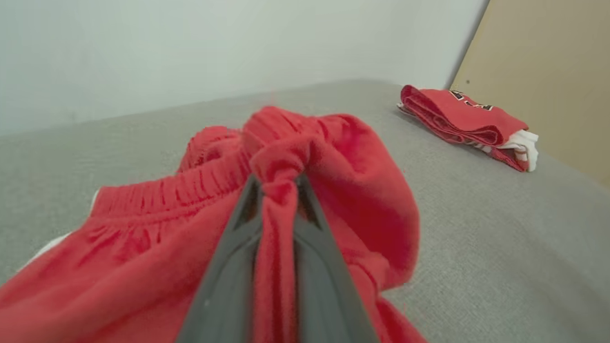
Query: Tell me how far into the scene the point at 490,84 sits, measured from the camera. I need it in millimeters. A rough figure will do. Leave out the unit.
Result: 1217
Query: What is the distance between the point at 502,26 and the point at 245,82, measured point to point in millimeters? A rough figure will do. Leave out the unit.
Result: 936
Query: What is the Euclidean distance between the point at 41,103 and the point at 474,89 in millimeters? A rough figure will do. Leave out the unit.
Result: 1277
